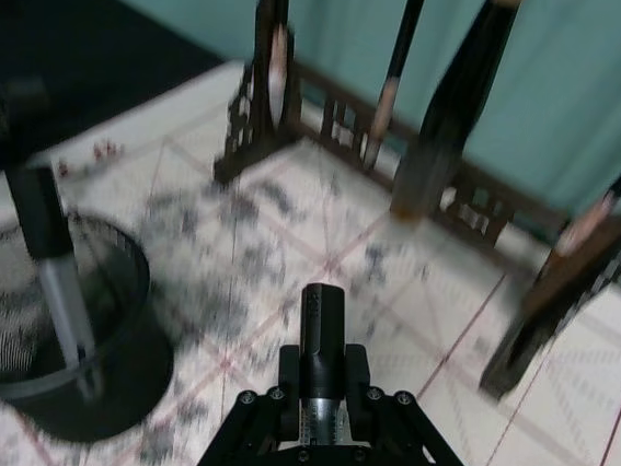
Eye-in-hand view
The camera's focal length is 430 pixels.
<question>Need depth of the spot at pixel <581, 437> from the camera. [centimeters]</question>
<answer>26.0 centimeters</answer>
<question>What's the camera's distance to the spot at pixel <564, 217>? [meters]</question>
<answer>0.221 meters</answer>
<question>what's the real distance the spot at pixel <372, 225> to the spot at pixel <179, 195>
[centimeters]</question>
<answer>15.9 centimeters</answer>
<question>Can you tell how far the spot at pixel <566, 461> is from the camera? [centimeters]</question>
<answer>25.1 centimeters</answer>
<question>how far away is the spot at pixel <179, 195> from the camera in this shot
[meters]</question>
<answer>0.349 meters</answer>
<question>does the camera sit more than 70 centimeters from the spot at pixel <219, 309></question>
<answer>no</answer>
